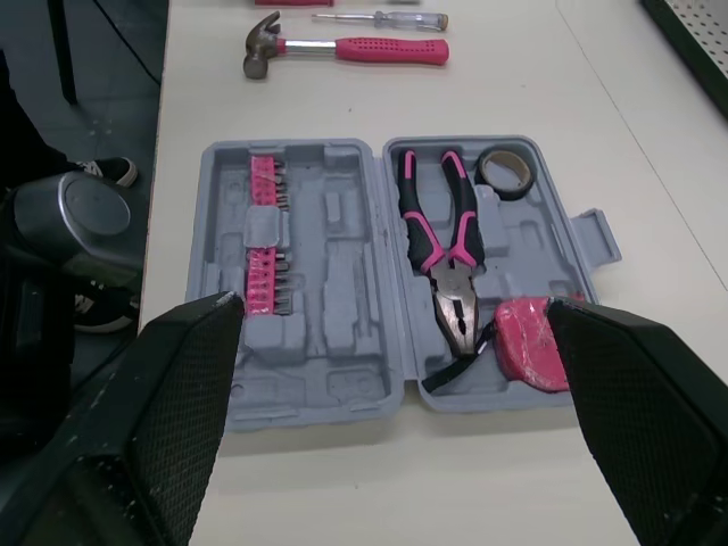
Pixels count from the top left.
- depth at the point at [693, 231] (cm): 35
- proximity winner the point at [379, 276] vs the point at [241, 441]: point at [241, 441]
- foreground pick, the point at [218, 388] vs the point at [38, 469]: point at [38, 469]
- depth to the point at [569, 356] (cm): 9
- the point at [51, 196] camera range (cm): 34
